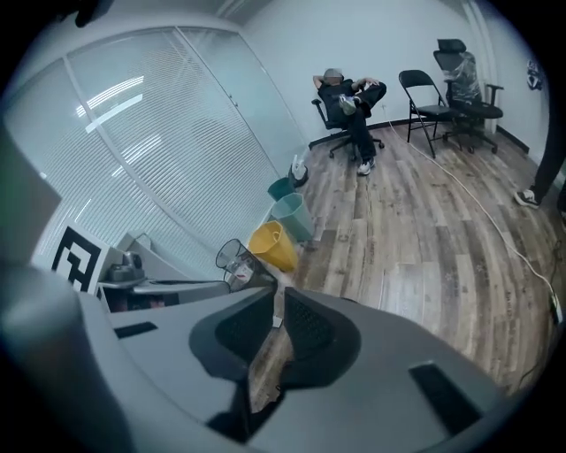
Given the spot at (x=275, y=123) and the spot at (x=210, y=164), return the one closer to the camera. The spot at (x=210, y=164), I think.
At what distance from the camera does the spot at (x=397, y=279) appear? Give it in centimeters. 49.2 cm or so.
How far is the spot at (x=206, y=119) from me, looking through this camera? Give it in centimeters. Maybe 82.4 cm.
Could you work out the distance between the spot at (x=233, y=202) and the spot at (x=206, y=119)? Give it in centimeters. I get 72.7 cm.
